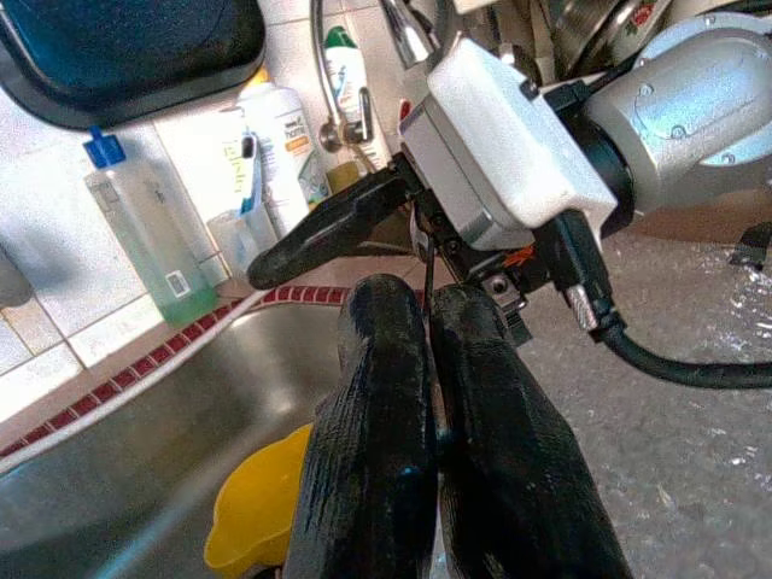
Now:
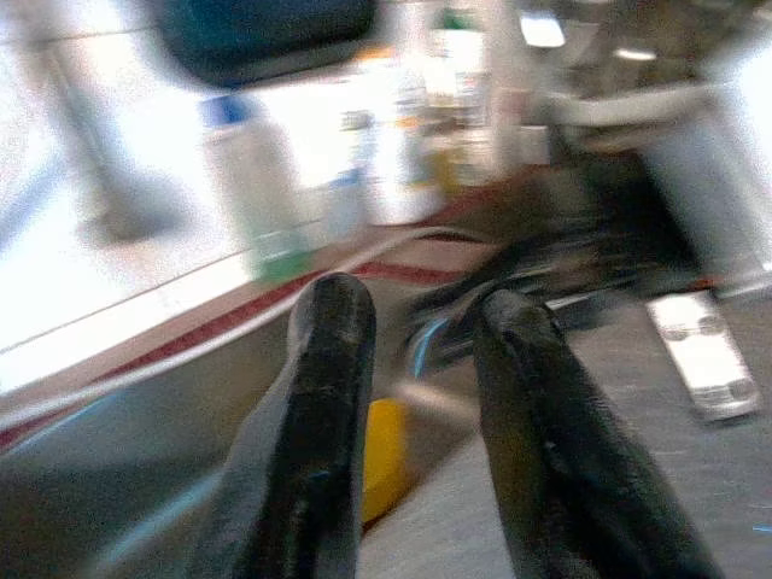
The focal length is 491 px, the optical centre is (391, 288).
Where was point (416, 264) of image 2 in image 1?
[324, 285]
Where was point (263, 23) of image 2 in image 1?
[131, 60]
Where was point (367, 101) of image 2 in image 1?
[254, 128]
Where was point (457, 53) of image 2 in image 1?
[341, 71]
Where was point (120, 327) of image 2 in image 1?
[11, 397]
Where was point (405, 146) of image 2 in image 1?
[299, 167]
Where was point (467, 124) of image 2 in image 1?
[354, 139]
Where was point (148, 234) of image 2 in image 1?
[32, 293]
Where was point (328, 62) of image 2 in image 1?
[208, 92]
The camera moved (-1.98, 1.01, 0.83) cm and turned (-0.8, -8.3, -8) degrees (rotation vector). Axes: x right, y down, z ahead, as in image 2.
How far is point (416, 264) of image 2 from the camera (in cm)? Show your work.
In image 1: (324, 285)
Lens distortion: small
Corrected for the turn = (324, 285) rotated by (0.8, 8.3, 8) degrees = (397, 274)
Disparity in x = 397 - 416 = -19 px
Pixels from centre = 397 - 391 = 6 px
Depth = (focal length * move right - pixels from centre * move ahead) / disparity = (491 * (-1.98) - 6 * 0.83) / (-19) = (-972.18 - 4.98) / (-19) = -977.16 / (-19) = 51.4 cm
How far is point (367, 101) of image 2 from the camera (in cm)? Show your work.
In image 1: (254, 128)
Lens distortion: small
Corrected for the turn = (254, 128) rotated by (0.8, 8.3, 8) degrees = (351, 112)
Disparity in x = 351 - 367 = -16 px
Pixels from centre = 351 - 391 = -40 px
Depth = (focal length * move right - pixels from centre * move ahead) / disparity = (491 * (-1.98) - (-40) * 0.83) / (-16) = (-972.18 - (-33.2)) / (-16) = -938.98 / (-16) = 58.7 cm
